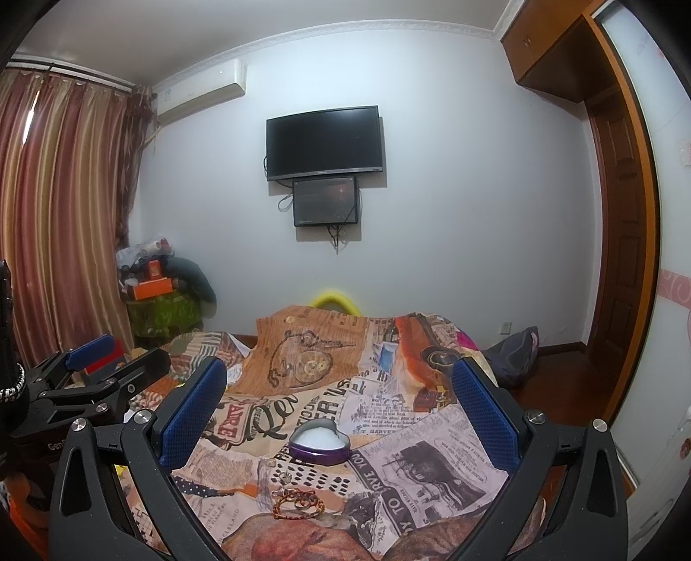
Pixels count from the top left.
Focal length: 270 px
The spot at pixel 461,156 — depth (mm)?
1405
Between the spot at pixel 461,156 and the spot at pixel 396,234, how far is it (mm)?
679
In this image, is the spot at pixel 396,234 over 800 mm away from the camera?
Yep.
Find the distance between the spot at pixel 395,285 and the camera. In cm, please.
165.7
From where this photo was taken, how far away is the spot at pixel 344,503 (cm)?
27.1
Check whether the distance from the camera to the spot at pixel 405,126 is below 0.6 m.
Nope.
